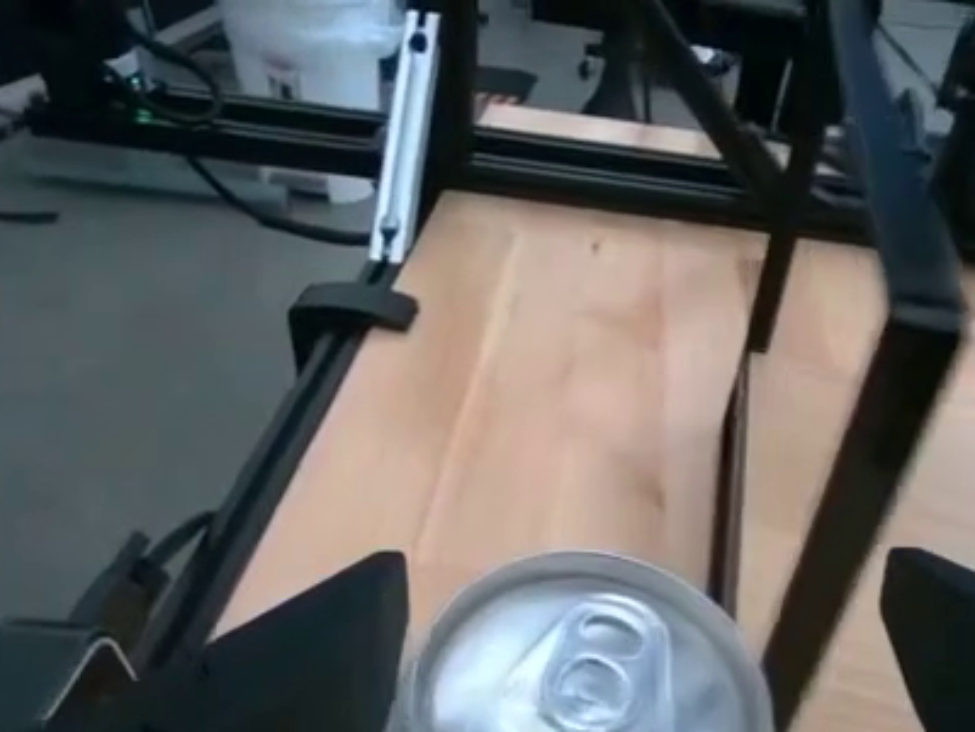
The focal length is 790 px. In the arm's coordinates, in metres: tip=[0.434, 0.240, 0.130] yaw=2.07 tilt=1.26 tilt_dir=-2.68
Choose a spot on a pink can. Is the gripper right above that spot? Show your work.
Pink can: pixel (575, 730)
Going straight down, the gripper lands at: (635, 665)
Offset right in the image ≈ -0.009 m
Offset up in the image ≈ -0.012 m
Image right, in the arm's axes = (cos(yaw), sin(yaw)) = (cos(2.07), sin(2.07)) = (-0.479, 0.878)
Image up, in the arm's axes = (-sin(yaw), cos(yaw)) = (-0.878, -0.479)
Move = offset right · image right + offset up · image up = -0.009 · (-0.479, 0.878) + (-0.012) · (-0.878, -0.479) = (0.015, -0.002) m
Target = tip + move = (0.434, 0.240) + (0.015, -0.002) = (0.449, 0.238) m
Length of the move = √(0.015² + (-0.002)²) = 0.015 m
Lined up (within 0.02 m)? 0.015 < 0.02, so yes
